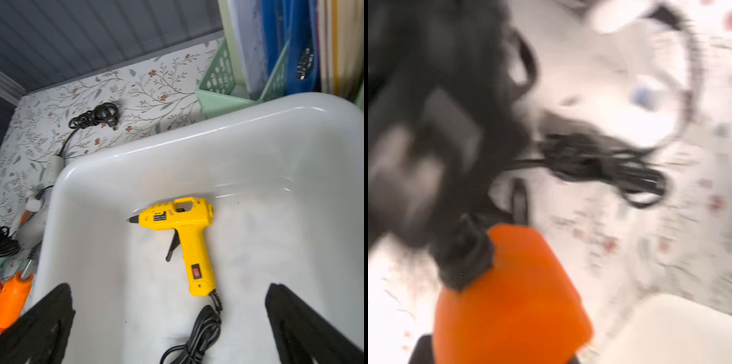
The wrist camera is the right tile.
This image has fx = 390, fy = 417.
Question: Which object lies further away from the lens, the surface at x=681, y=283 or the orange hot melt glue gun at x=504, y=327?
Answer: The surface at x=681, y=283.

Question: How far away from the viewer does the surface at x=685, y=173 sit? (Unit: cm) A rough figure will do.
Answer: About 29 cm.

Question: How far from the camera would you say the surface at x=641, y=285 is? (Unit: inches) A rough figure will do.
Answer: About 11 in.

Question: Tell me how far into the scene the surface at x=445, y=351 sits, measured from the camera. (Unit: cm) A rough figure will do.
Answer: About 7 cm.

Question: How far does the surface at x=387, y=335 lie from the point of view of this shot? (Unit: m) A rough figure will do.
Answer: About 0.18 m.

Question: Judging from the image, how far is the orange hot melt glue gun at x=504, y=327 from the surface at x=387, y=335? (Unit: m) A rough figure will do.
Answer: About 0.14 m.

